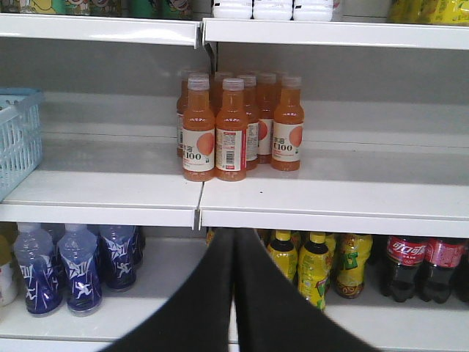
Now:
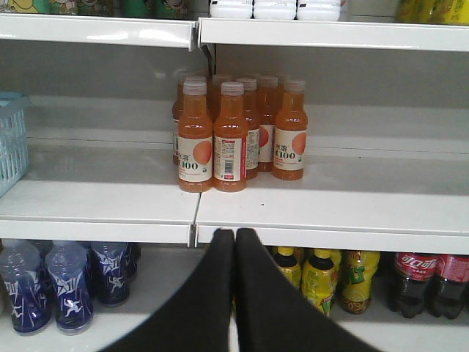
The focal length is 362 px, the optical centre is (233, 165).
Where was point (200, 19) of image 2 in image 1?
[204, 19]
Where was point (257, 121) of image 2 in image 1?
[256, 115]
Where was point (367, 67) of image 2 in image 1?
[361, 64]
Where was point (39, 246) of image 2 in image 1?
[51, 233]
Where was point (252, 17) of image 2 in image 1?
[252, 17]
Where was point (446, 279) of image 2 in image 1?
[435, 265]
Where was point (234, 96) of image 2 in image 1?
[235, 91]
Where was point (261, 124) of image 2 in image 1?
[260, 118]
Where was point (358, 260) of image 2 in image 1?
[352, 247]
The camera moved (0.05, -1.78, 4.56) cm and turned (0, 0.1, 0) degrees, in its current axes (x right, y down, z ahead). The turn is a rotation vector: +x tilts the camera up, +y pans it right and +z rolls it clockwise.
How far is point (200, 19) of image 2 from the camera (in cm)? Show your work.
Match in image 1: (204, 19)
Lens distortion: small
With the camera's turn undone = (204, 19) rotated by (0, -0.1, 0) degrees = (203, 19)
Disparity in x = 203 - 200 = 3 px, too small to triangulate
Depth by eye ≈ 45.0 cm
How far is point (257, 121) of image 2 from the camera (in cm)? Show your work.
Match in image 1: (256, 115)
Lens distortion: small
With the camera's turn undone = (256, 115) rotated by (0, -0.1, 0) degrees = (255, 115)
Disparity in y = 115 - 121 = -6 px, too small to triangulate
Depth by eye ≈ 69.3 cm
